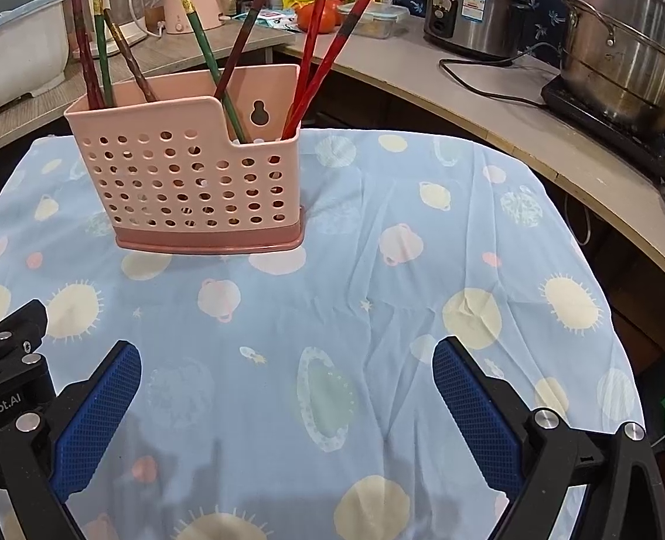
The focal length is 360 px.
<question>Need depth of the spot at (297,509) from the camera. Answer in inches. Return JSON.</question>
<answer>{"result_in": 7.4}</answer>
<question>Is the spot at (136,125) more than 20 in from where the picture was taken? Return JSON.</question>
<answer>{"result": false}</answer>
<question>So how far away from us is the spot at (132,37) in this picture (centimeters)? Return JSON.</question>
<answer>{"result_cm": 59.4}</answer>
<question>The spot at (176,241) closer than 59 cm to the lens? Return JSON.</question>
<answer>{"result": true}</answer>
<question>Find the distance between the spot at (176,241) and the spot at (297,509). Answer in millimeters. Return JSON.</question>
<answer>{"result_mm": 242}</answer>
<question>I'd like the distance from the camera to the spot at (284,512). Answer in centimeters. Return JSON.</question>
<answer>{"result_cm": 18.5}</answer>
